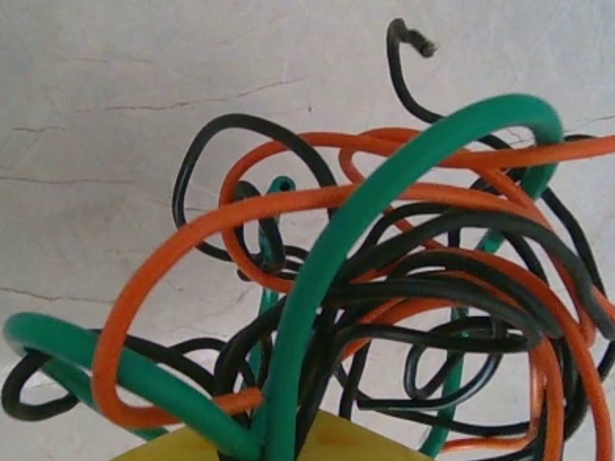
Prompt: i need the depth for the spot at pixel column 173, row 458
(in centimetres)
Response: 6.9cm.

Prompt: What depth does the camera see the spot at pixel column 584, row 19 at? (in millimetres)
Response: 171mm.

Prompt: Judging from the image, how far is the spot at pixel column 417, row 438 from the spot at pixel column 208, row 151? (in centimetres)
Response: 10.9cm.

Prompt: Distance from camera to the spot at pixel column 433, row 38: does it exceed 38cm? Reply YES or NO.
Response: NO.

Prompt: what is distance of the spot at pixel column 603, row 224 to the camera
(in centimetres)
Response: 19.9cm.

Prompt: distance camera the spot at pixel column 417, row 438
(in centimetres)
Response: 18.6cm.

